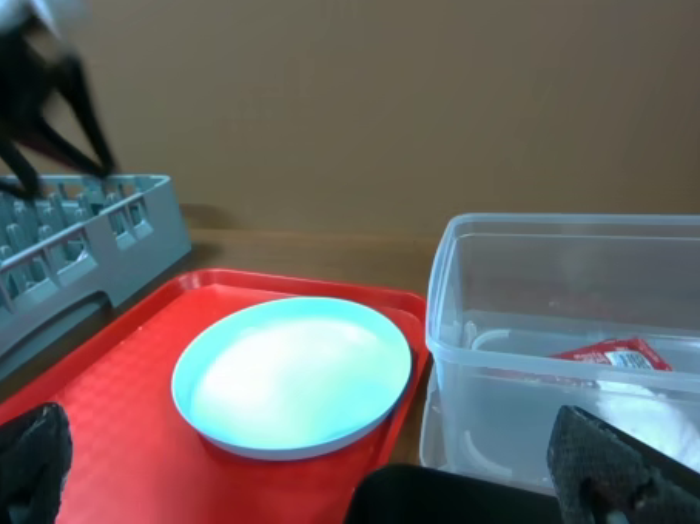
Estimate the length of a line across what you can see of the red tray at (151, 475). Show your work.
True size ~ 31.4 cm
Edges: (13, 396), (410, 396)
Size in the image = 410 - 13 = 397 px
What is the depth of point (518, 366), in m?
0.24
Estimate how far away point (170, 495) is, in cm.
31.1
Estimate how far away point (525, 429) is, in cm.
25.7
